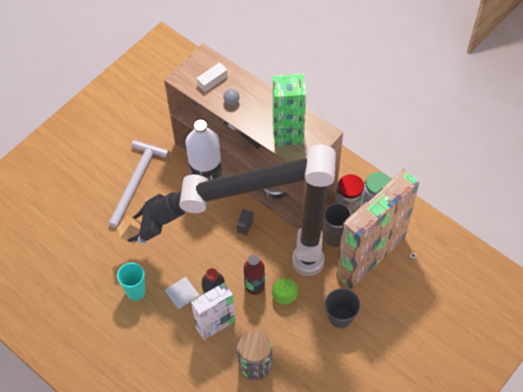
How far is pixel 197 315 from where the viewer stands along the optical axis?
92.72 inches

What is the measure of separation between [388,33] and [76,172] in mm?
1693

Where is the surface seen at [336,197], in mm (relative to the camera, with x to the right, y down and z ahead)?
(206, 3, 2597)

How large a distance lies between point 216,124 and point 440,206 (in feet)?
3.932

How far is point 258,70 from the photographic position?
381.9 cm

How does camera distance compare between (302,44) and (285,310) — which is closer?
(285,310)

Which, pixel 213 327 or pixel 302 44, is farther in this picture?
pixel 302 44

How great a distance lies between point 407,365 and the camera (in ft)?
7.956

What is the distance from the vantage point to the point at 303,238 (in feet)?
7.936

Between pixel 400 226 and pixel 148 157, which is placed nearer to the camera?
pixel 400 226

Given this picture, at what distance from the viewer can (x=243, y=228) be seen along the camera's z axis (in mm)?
2591

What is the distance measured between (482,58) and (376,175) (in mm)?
1463

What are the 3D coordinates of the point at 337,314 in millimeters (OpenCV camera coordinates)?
(202, 314, 2494)

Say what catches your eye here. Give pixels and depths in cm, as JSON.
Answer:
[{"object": "box", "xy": [288, 109], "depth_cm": 226.4}]

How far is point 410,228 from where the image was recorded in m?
2.625

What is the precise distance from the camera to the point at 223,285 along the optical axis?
235.5cm

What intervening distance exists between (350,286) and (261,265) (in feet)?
0.850

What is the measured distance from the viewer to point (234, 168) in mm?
2725
